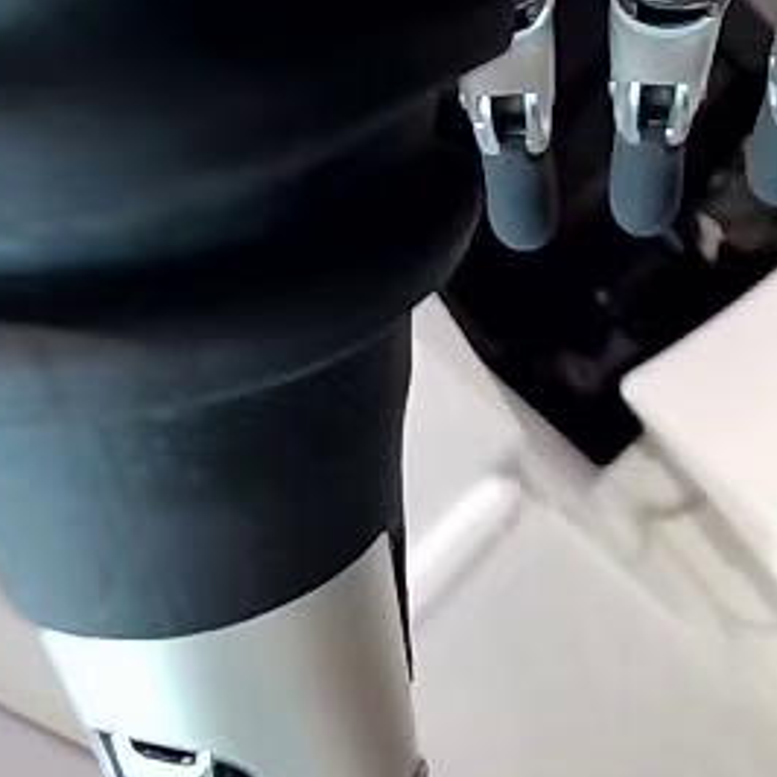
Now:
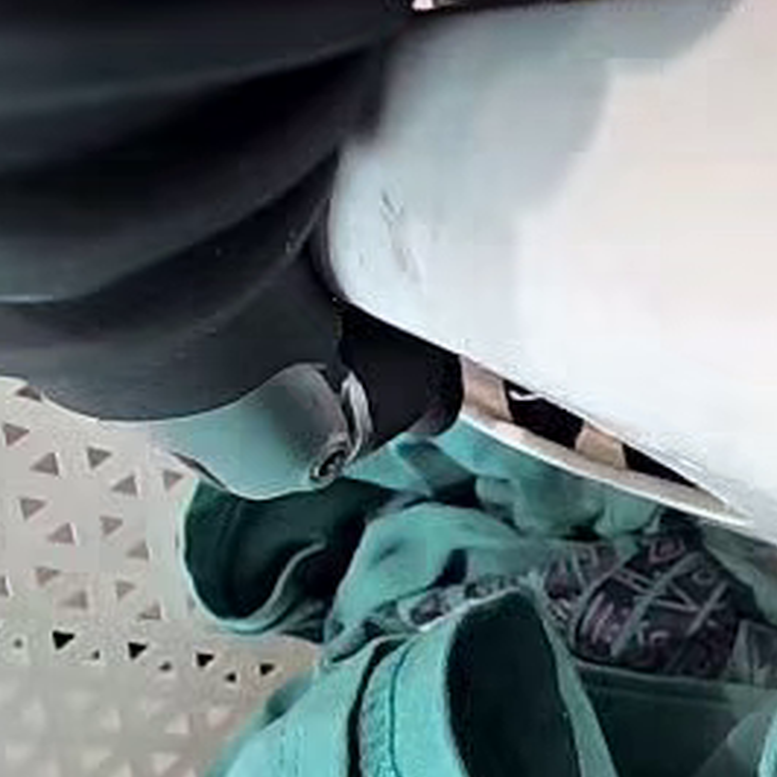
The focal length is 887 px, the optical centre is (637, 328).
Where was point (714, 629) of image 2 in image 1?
out of view
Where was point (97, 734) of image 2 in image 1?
out of view
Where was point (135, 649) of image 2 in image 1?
out of view
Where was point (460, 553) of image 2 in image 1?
out of view
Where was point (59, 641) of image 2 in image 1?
out of view
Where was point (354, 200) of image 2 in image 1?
out of view
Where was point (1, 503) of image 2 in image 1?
out of view
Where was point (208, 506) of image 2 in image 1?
out of view
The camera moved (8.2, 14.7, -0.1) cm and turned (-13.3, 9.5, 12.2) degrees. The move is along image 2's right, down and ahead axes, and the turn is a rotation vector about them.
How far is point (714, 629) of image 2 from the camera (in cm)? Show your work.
Match in image 1: out of view, so can't triangulate
Estimated depth ≈ 19.7 cm
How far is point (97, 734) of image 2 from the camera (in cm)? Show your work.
Match in image 1: out of view, so can't triangulate
Estimated depth ≈ 21.4 cm
